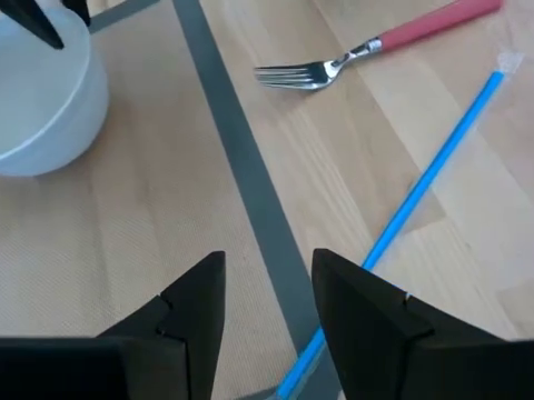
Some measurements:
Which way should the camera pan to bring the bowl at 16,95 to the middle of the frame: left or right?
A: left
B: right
A

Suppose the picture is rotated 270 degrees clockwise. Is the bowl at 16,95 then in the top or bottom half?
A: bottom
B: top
A

